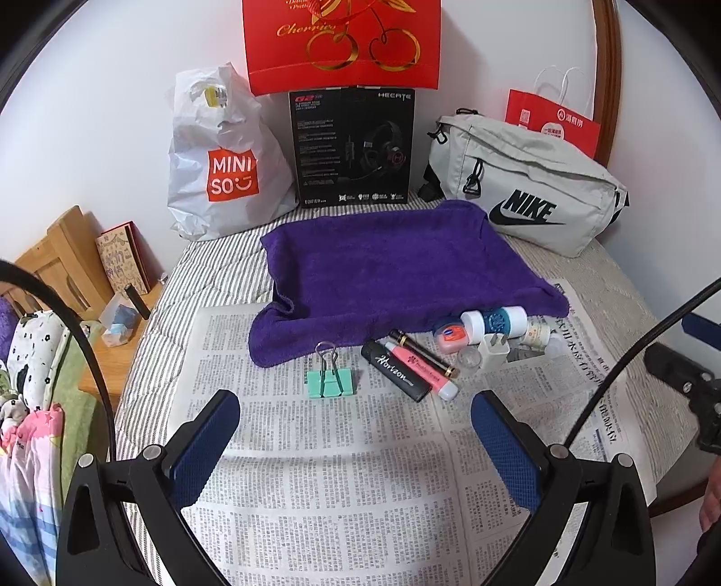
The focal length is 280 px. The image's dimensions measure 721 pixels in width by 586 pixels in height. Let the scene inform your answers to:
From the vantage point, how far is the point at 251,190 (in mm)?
385

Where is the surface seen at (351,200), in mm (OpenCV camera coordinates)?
(-9, -216, 498)

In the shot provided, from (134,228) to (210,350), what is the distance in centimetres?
57.9

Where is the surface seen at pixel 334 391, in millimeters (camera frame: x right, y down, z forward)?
(-21, 73, 251)

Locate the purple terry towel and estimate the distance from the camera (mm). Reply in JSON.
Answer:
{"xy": [388, 266], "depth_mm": 371}

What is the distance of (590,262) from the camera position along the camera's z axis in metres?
0.398

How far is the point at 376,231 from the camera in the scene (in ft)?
1.367

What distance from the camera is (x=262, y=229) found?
46.2cm

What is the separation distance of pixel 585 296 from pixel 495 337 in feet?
0.803

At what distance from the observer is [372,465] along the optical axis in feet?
0.663

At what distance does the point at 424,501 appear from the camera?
7.03 inches

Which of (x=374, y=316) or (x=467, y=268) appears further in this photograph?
(x=467, y=268)

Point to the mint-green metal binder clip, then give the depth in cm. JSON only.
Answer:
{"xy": [330, 382], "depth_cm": 25.1}

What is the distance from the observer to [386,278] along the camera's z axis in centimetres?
35.5

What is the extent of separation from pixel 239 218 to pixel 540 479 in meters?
0.492

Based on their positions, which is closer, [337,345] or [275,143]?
[337,345]

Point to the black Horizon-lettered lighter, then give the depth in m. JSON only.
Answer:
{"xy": [398, 372], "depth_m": 0.255}

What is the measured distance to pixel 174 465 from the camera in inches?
2.26

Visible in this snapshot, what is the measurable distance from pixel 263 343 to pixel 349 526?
0.616 feet

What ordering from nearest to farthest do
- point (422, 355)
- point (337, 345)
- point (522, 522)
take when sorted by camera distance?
point (522, 522) < point (422, 355) < point (337, 345)
